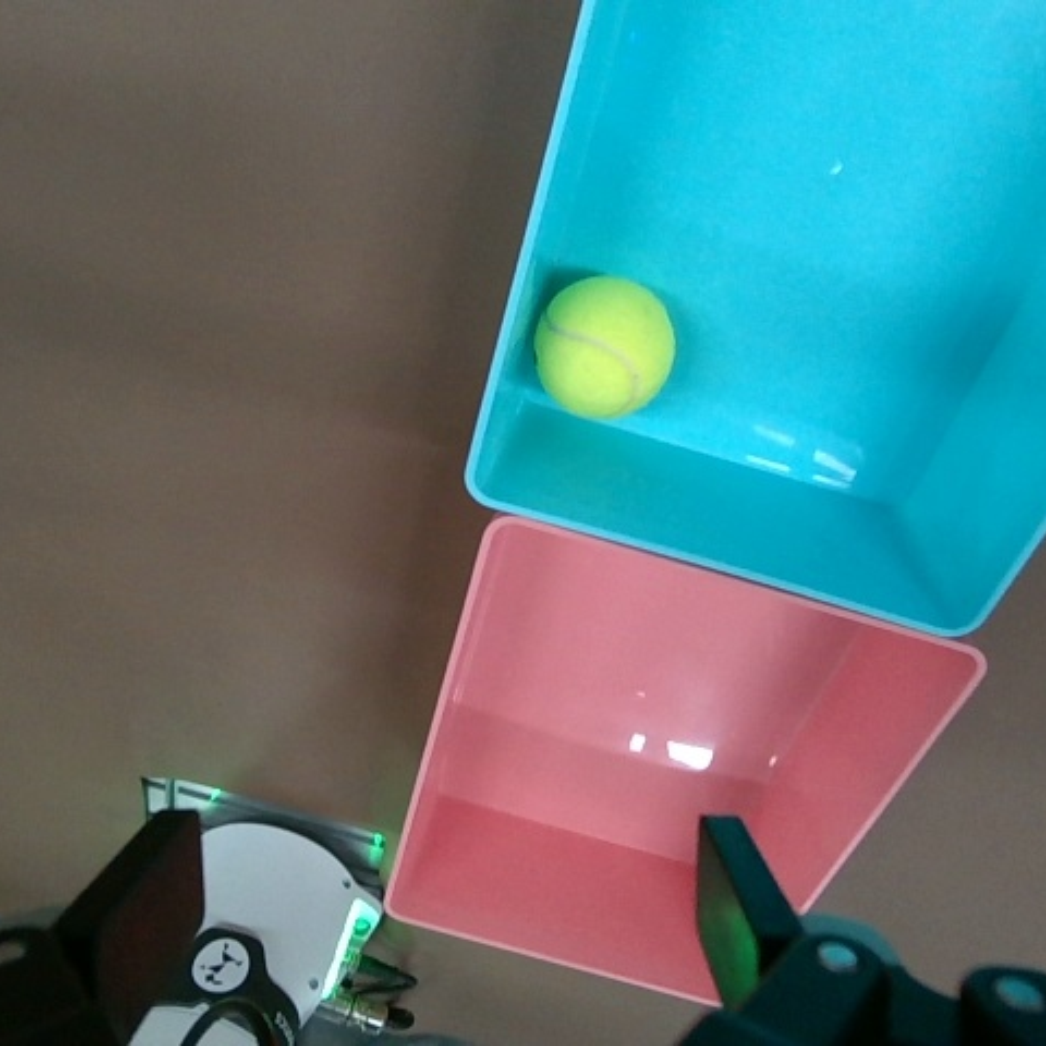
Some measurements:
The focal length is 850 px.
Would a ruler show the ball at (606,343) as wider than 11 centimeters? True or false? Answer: false
